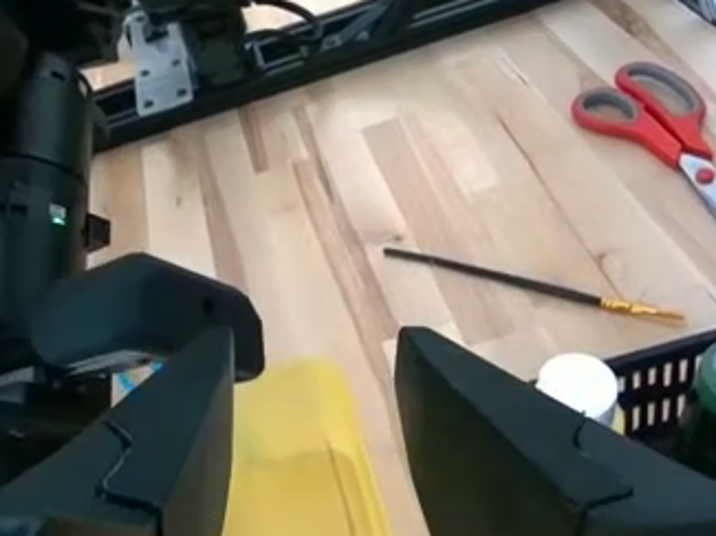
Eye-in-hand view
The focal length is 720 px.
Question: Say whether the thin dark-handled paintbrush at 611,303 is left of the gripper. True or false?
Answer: false

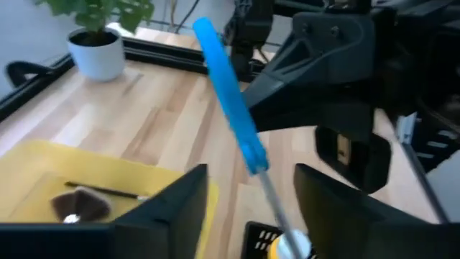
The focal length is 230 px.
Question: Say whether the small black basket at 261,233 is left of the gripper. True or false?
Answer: false

